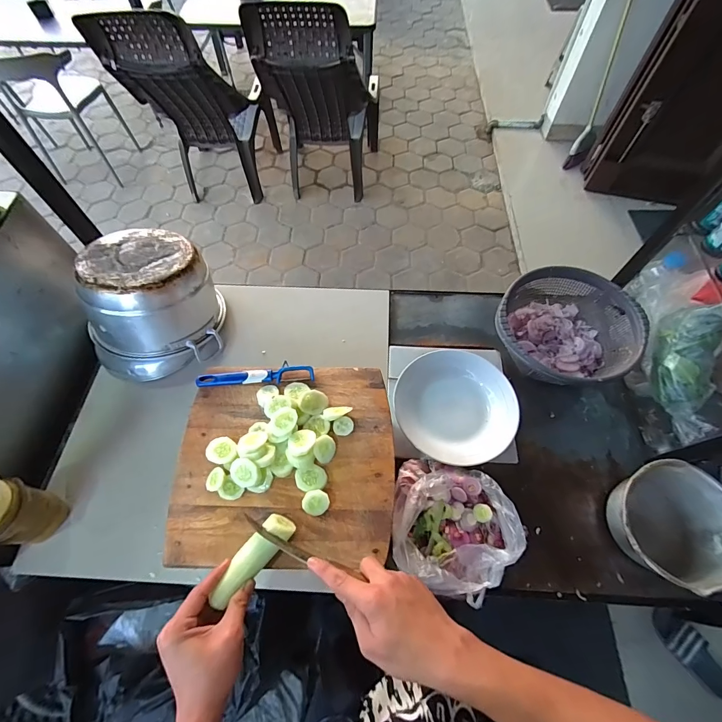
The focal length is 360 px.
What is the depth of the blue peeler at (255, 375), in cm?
56.0
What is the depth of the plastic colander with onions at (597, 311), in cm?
69.7
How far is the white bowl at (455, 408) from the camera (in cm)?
67.1
